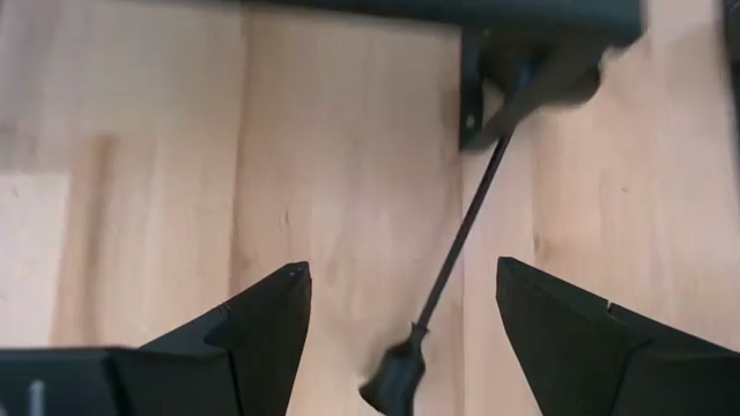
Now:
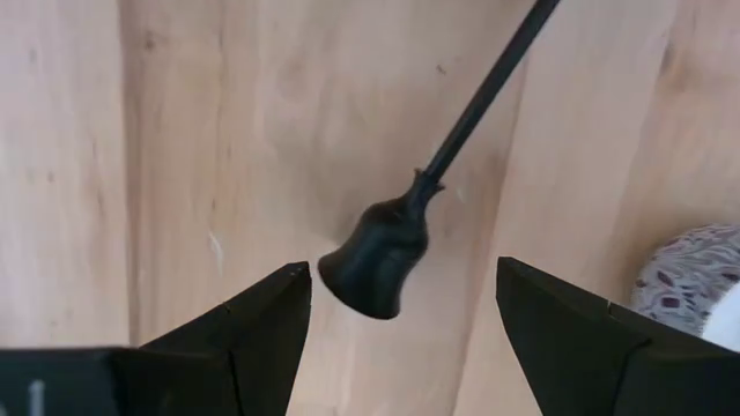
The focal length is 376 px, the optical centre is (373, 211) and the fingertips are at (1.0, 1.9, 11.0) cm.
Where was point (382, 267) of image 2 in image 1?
[400, 384]
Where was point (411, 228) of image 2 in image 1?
[413, 360]
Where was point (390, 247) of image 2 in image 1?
[404, 371]
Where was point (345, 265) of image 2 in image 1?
[377, 385]
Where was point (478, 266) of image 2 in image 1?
[458, 383]
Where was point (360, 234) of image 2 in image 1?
[383, 366]
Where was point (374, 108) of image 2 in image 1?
[379, 288]
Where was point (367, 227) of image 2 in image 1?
[387, 361]
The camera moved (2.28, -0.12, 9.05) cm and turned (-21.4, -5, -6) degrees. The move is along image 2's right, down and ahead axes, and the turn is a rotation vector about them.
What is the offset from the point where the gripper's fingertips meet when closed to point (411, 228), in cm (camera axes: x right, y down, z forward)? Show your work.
Same point in image 1: (413, 360)
Lens distortion: small
Corrected for the turn = (413, 360) rotated by (21.4, 5, 6) degrees = (435, 218)
Parallax in x = 435 - 411 = 24 px
Pixels from centre = 435 - 373 = 62 px
Depth = (focal length × move right - pixels from centre × move ahead) / parallax = (376 × 2.28 - 62 × 9.05) / 24 = (857.28 - 561.1) / 24 = 296.18 / 24 = 12.3 cm
Right of the camera = (x - centre x) × depth / focal length = (411 - 373) × 12.3 / 376 = 1.2 cm
Down from the camera = (y - centre y) × depth / focal length = (228 - 211) × 12.3 / 376 = 0.6 cm
From the fingertips = (right, down, depth) - fingertips = (1.2, 0.6, 12.3) - (1.0, 1.9, 11.0) = (0.2, -1.3, 1.3) cm
Between the fingers? no
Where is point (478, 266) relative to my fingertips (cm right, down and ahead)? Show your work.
Same point in image 1: (458, 383)
Lens distortion: small
Corrected for the turn = (458, 383) rotated by (21.4, 5, 6) degrees = (474, 243)
Parallax in y = 243 - 266 = -23 px
Pixels from centre = 243 - 211 = 32 px
Depth = (focal length × move down - pixels from centre × move ahead) / parallax = (376 × (-0.12) - 32 × 9.05) / (-23) = (-45.12 - 289.6) / (-23) = -334.72 / (-23) = 14.6 cm
Right of the camera = (x - centre x) × depth / focal length = (478 - 373) × 14.6 / 376 = 4.1 cm
Down from the camera = (y - centre y) × depth / focal length = (266 - 211) × 14.6 / 376 = 2.1 cm
From the fingertips = (right, down, depth) - fingertips = (4.1, 2.1, 14.6) - (1.0, 1.9, 11.0) = (3.1, 0.2, 3.6) cm
Between the fingers? no
